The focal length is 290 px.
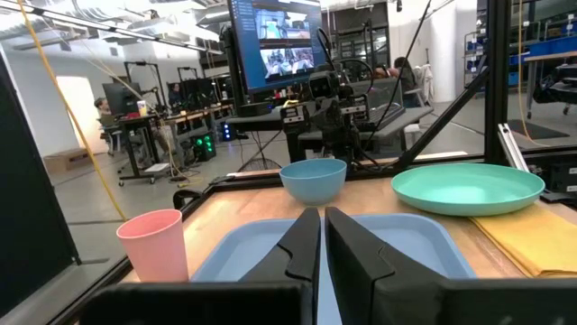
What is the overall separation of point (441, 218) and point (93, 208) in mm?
4036

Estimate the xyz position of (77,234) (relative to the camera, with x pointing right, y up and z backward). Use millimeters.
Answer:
(-2194, -701, -2962)

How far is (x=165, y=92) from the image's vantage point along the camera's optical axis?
5.108m

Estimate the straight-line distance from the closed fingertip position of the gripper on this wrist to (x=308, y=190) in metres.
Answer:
0.522

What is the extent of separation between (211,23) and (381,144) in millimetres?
5271

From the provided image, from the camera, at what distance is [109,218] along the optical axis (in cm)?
313.2

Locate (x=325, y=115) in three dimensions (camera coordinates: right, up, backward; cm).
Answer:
(7.1, 10.3, -59.5)

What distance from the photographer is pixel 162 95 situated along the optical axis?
4830 mm

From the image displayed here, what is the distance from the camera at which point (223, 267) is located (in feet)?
1.543

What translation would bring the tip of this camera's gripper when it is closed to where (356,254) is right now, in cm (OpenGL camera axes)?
(0.6, -0.2, 4.0)

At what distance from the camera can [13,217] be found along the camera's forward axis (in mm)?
2048

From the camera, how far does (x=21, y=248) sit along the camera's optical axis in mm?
2092

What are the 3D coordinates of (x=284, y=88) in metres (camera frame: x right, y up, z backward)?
(-0.032, 0.385, -1.446)

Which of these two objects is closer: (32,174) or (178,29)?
(32,174)

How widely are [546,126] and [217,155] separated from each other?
4.843 metres

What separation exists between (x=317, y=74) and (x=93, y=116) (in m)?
5.556

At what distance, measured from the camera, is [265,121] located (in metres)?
1.258

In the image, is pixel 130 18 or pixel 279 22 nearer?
pixel 279 22

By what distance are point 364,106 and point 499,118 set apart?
1.168 ft

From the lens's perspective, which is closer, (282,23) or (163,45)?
(282,23)

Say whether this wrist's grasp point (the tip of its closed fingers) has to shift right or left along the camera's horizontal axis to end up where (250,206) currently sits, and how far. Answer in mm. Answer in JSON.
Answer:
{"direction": "left", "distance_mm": 110}

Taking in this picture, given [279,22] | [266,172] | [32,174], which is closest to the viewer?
[266,172]

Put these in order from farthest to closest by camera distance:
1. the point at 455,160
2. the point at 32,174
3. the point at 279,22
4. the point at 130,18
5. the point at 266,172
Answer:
the point at 130,18
the point at 32,174
the point at 279,22
the point at 266,172
the point at 455,160

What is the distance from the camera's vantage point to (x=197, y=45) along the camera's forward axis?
5.461 meters

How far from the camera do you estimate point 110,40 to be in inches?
195.93

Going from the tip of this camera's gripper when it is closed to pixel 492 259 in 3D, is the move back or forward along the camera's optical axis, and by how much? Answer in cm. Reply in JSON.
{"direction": "forward", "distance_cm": 28.8}

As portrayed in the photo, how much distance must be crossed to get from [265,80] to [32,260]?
229.0 cm
